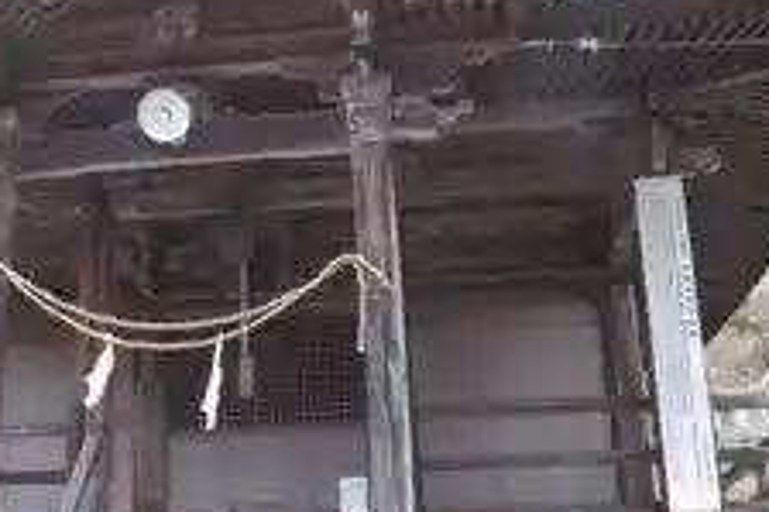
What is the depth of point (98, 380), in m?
7.770
